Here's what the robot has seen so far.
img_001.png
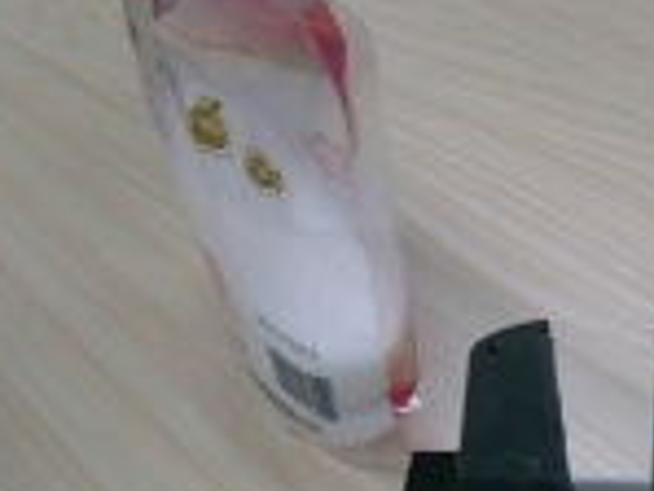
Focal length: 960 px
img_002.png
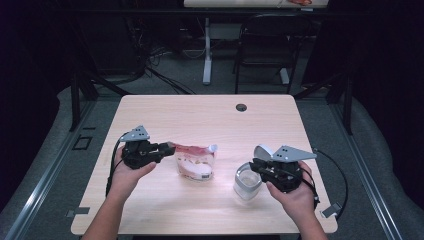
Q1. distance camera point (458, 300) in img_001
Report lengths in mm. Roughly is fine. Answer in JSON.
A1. {"result_mm": 355}

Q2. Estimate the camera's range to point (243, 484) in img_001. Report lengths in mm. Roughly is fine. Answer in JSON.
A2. {"result_mm": 314}

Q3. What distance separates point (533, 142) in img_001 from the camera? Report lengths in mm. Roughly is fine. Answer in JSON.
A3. {"result_mm": 413}

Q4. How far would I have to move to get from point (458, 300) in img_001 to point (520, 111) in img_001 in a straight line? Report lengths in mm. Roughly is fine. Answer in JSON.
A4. {"result_mm": 117}

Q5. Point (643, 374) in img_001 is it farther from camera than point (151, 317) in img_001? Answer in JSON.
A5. {"result": false}

